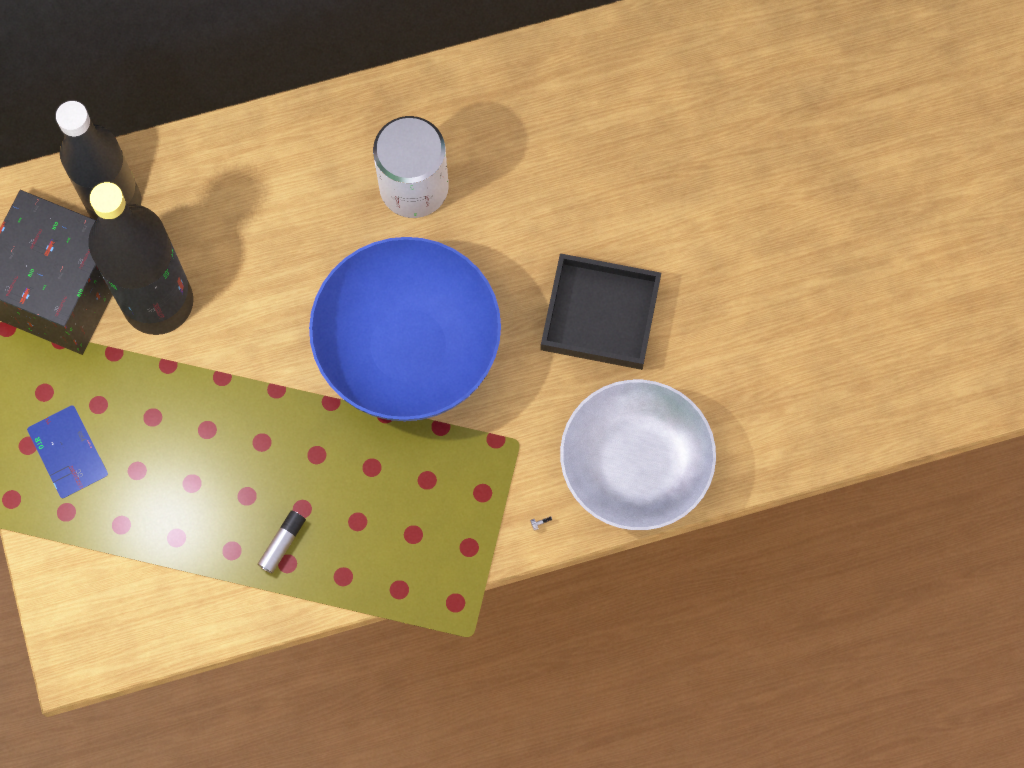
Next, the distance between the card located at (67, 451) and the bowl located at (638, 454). Around 0.59m, point to point.
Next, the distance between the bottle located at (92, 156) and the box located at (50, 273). Around 0.13m, point to point.
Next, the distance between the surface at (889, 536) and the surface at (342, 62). Around 1.03m, point to point.
